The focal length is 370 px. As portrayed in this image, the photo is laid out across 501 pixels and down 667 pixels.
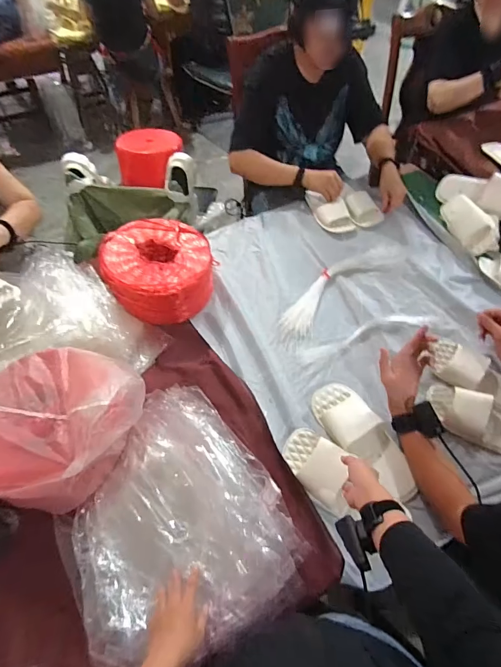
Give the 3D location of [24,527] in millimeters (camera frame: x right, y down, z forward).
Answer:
(-401, 344, 652)

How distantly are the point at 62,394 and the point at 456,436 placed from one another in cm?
78.2

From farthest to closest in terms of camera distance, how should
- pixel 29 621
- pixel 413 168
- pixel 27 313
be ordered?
pixel 413 168 → pixel 27 313 → pixel 29 621

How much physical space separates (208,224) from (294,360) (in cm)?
78.0

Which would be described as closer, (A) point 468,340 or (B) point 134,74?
(A) point 468,340

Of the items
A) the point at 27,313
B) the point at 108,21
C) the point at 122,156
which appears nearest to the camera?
the point at 27,313

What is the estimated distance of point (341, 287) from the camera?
97.1 centimetres

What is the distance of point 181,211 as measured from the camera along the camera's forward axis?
121.4cm

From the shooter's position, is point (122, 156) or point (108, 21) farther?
point (108, 21)

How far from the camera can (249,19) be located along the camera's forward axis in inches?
64.65

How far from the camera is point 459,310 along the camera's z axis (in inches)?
35.61

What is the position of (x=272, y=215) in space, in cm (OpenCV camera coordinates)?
(6.6, -35.9, 111.8)

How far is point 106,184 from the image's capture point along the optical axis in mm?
1332

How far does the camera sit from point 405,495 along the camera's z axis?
2.329ft

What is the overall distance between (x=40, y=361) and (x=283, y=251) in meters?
0.653

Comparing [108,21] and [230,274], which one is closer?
[230,274]

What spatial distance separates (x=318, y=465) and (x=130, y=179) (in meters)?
1.198

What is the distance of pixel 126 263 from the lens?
0.890m

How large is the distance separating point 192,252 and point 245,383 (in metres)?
0.351

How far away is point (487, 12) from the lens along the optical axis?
1.191 metres

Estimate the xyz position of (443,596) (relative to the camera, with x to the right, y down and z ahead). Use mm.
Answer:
(200, 272, 379)

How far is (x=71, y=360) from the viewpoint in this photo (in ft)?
2.350

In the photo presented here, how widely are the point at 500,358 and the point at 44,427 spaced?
931 millimetres
